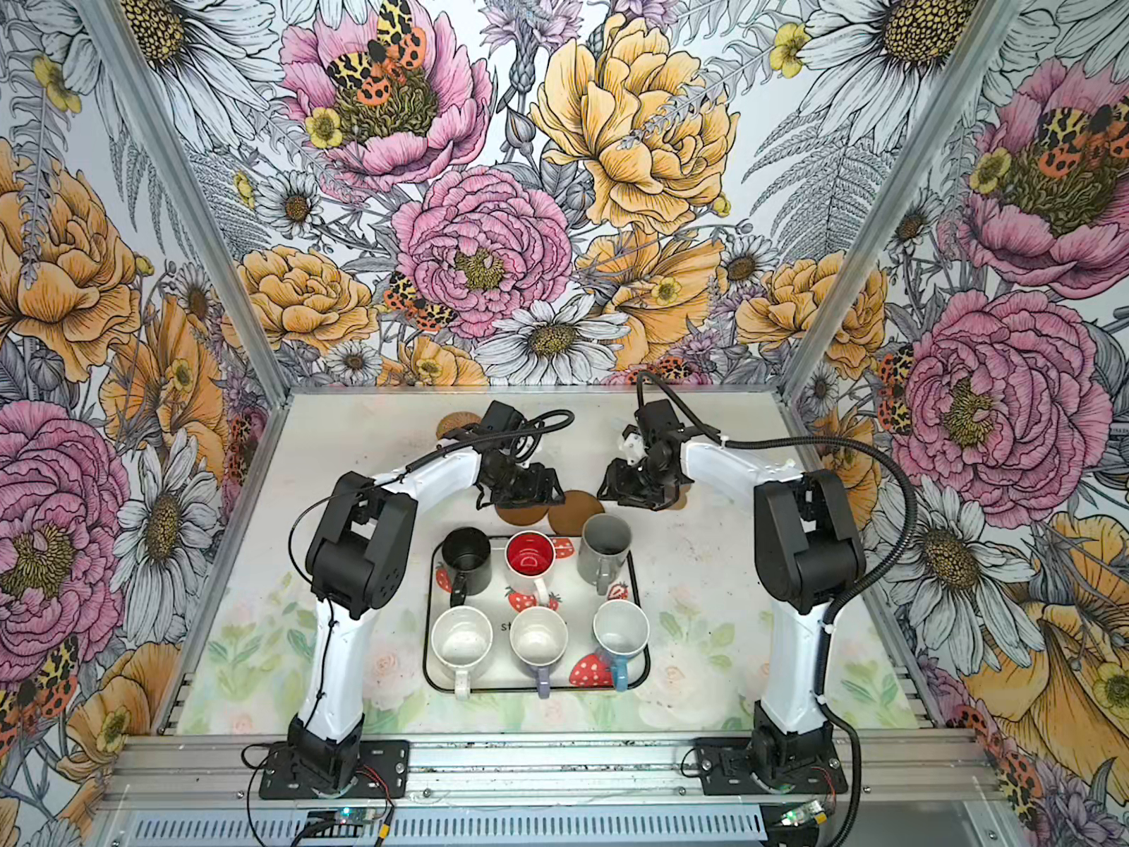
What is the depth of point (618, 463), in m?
0.936
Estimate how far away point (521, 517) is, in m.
1.026
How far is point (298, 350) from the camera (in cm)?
120.9
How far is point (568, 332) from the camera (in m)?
1.174
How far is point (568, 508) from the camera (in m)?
1.033
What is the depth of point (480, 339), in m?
1.181
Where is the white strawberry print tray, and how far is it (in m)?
(576, 599), 0.929 m
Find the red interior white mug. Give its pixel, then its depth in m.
(529, 555), 0.949 m
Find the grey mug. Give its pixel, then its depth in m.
(601, 555), 0.841 m
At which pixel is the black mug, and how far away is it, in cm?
(466, 553), 93.3 cm
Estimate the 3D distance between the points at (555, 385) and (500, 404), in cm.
47.9
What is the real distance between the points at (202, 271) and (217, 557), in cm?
53.8
